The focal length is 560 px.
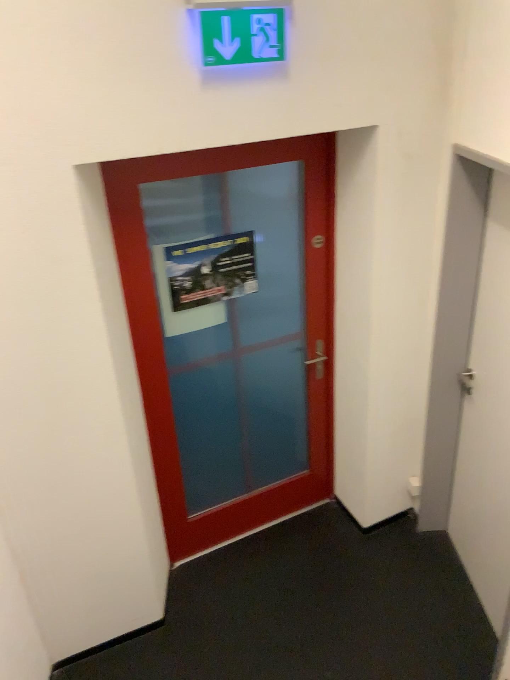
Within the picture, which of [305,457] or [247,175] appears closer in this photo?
[247,175]

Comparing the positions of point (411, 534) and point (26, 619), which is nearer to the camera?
point (26, 619)

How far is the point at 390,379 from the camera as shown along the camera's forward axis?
2779 mm

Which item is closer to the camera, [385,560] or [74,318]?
[74,318]

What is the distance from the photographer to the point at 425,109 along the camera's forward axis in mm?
2270

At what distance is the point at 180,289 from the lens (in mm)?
2457

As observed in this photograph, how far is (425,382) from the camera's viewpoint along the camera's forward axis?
2779 millimetres

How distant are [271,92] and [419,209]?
884 mm

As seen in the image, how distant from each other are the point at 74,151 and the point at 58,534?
4.77ft

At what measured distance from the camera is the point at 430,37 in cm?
215

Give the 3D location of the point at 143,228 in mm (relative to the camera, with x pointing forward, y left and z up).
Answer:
(2250, 440, 415)

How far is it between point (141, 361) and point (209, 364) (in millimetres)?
374

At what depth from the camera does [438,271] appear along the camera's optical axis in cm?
249

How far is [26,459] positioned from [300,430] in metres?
1.56

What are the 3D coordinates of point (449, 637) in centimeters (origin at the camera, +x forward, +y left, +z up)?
(250, -87, -135)

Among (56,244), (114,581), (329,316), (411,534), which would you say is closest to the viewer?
(56,244)

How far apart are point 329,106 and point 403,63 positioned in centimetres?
36

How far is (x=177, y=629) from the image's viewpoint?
8.59ft

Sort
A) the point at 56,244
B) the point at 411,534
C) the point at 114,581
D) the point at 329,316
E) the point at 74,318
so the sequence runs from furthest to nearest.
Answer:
the point at 411,534 → the point at 329,316 → the point at 114,581 → the point at 74,318 → the point at 56,244

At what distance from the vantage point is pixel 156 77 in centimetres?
175

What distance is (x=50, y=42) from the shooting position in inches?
62.5

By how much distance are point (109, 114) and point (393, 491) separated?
235 centimetres

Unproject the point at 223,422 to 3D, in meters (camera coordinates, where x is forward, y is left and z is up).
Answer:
(3.59, 0.20, -0.57)
